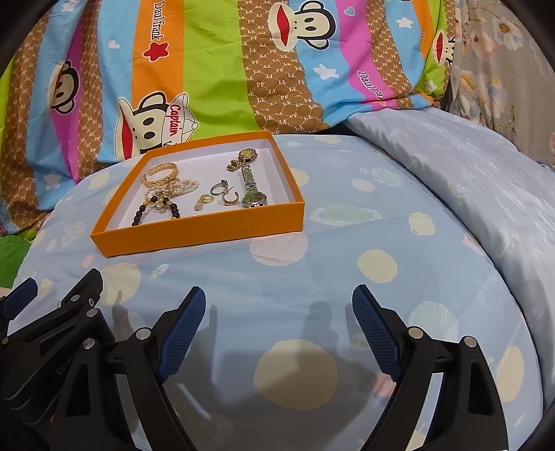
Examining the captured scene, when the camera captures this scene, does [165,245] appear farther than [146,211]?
No

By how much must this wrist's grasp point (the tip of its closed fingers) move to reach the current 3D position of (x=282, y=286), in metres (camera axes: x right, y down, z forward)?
(0.001, 0.002, 0.024)

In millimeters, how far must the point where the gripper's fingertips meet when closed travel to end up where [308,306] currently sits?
27

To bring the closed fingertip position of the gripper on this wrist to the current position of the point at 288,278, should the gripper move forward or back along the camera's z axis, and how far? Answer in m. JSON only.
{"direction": "forward", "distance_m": 0.029}

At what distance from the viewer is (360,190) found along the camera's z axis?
24.3cm

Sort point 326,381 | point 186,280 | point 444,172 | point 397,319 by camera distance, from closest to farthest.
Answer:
point 397,319 → point 326,381 → point 186,280 → point 444,172

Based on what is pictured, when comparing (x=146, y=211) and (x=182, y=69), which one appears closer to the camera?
(x=146, y=211)

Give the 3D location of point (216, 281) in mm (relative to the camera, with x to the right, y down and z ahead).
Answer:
(-47, 36, 157)

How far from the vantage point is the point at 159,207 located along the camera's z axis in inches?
8.85

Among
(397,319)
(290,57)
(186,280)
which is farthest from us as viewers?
(290,57)

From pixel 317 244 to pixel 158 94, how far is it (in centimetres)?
49.7

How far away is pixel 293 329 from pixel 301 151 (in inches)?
10.92

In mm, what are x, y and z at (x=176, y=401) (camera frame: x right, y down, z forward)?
(-63, 103, 90)

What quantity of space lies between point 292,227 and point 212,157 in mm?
207

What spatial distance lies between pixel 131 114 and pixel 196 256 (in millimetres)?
423

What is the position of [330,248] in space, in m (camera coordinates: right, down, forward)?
(0.043, 0.012, 0.179)

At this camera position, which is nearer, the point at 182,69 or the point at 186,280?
the point at 186,280

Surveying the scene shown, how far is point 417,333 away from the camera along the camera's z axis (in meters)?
0.07

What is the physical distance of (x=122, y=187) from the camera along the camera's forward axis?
0.720 ft

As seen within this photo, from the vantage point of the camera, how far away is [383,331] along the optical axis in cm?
7.5

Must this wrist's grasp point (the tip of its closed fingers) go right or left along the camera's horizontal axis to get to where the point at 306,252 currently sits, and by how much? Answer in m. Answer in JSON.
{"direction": "right", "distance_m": 0.022}

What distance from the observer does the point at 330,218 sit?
0.676 feet

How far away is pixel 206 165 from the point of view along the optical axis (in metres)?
0.30

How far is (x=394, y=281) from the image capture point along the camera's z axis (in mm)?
151

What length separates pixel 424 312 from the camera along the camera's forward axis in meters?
0.13

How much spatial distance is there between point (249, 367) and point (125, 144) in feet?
1.73

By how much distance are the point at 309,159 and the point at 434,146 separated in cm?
24.0
